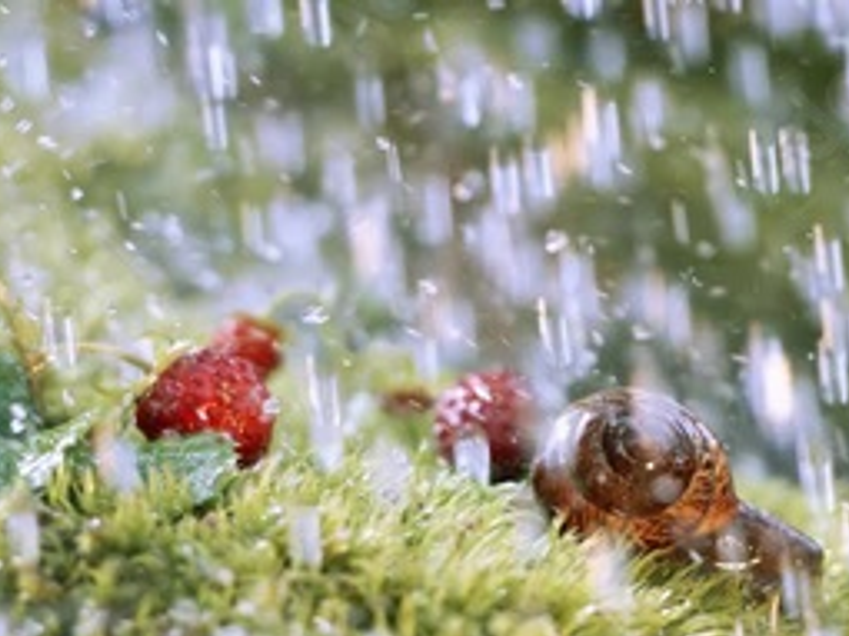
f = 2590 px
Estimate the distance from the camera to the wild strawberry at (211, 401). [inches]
11.7 inches
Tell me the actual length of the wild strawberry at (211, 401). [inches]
0.6 inches
